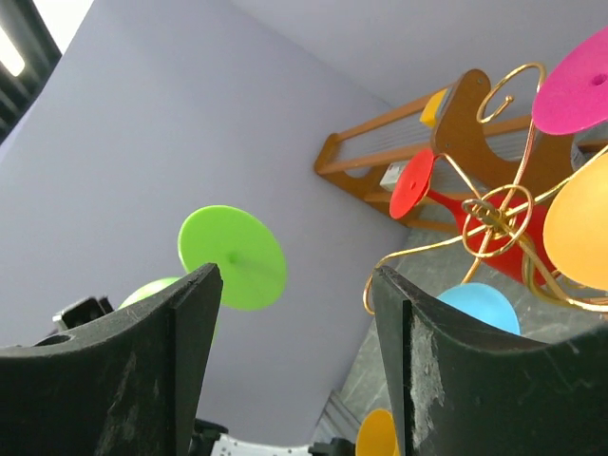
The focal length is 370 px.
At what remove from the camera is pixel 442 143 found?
42.2 centimetres

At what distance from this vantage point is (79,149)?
0.762m

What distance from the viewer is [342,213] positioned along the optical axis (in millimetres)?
926

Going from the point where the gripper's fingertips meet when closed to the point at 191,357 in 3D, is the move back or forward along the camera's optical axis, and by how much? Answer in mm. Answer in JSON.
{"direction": "back", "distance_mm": 37}

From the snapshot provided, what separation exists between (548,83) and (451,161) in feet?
0.332

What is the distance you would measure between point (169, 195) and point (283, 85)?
369 millimetres

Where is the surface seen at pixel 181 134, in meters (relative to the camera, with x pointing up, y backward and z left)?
(0.200, -0.819, 0.284)

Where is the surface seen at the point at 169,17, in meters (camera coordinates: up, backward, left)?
(0.456, -0.812, 0.311)

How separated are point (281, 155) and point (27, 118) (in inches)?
20.52

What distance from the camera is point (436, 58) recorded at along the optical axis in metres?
0.751

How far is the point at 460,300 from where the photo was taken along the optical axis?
0.700 ft

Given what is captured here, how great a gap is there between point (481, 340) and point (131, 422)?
7.2 centimetres

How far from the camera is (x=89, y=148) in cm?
76.8

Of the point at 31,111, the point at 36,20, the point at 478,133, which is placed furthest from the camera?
the point at 36,20

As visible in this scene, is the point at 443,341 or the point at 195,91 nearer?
the point at 443,341

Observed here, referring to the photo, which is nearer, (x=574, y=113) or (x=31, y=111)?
(x=574, y=113)

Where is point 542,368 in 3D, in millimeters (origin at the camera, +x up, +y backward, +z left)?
(-17, -45, -28)

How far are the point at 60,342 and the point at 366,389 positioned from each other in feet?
2.745

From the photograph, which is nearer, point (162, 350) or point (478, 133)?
point (162, 350)

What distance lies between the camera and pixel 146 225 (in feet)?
2.615

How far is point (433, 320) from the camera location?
85 mm

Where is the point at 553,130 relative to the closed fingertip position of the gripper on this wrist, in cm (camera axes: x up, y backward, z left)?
(7.2, -6.5, -14.4)

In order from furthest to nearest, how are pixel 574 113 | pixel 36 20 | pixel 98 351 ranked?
pixel 36 20 → pixel 574 113 → pixel 98 351

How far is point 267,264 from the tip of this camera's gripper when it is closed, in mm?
100

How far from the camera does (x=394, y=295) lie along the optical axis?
0.364ft

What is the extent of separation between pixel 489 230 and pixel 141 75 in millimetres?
796

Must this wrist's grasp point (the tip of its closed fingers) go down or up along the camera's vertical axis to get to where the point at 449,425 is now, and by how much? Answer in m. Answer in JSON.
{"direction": "down", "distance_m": 0.021}
